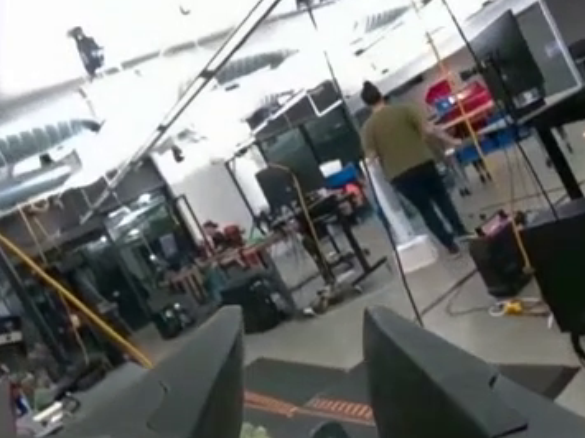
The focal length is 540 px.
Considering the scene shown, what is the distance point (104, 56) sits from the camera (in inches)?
176.04

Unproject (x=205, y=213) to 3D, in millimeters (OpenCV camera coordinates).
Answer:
(-965, -60, 5774)

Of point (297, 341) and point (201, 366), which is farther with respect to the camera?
point (297, 341)

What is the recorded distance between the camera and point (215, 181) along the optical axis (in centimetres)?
581.0

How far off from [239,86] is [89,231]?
225.3 centimetres

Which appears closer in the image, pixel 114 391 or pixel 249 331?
pixel 114 391

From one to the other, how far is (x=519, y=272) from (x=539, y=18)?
330.6 centimetres

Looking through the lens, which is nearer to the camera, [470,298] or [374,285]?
[470,298]

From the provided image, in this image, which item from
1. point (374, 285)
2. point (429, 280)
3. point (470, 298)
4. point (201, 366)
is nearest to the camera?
point (201, 366)

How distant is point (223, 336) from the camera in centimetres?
8.6

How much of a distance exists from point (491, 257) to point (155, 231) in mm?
3641

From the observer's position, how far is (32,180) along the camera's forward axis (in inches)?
203.48

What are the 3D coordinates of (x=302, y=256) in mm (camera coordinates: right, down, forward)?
(92, 393, 5601)

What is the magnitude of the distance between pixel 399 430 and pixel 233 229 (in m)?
5.70

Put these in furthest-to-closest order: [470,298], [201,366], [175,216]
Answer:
[175,216] > [470,298] > [201,366]

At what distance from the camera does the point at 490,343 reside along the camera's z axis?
2817 mm

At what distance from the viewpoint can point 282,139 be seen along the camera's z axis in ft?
18.97

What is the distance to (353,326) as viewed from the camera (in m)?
4.10

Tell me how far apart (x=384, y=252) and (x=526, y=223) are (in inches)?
122.48

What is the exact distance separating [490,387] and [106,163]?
5830 millimetres

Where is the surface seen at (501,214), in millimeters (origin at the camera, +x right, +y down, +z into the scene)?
(1391, -25, 3640)

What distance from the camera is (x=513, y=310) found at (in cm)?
304.8

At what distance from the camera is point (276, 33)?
18.849 feet
